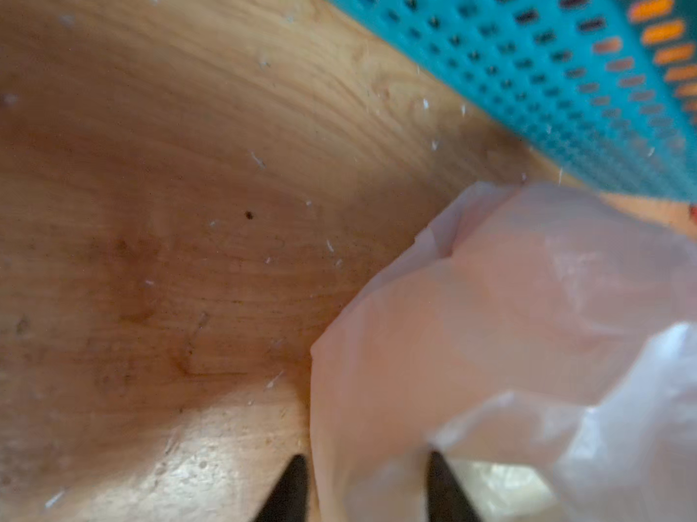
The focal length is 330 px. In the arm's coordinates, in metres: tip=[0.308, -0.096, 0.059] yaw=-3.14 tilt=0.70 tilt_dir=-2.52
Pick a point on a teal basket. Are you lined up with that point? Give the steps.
Teal basket: pixel (672, 99)
Going straight down, the gripper lands at: (295, 410)
Error right in the image ≈ 0.099 m
Error up in the image ≈ 0.107 m
Image right, in the arm's axes = (cos(yaw), sin(yaw)) = (cos(-3.14), sin(-3.14)) = (-1.000, -0.002)
Image up, in the arm's axes = (-sin(yaw), cos(yaw)) = (0.002, -1.000)
Move = error right * image right + error up * image up = 0.099 * (-1.000, -0.002) + 0.107 * (0.002, -1.000) = (-0.099, -0.107) m
Target = tip + move = (0.308, -0.096) + (-0.099, -0.107) = (0.209, -0.203) m
Length of the move = sqrt((-0.099)^2 + (-0.107)^2) = 0.146 m
Lined up (within 0.02 m)? 0.146 >= 0.02, so no
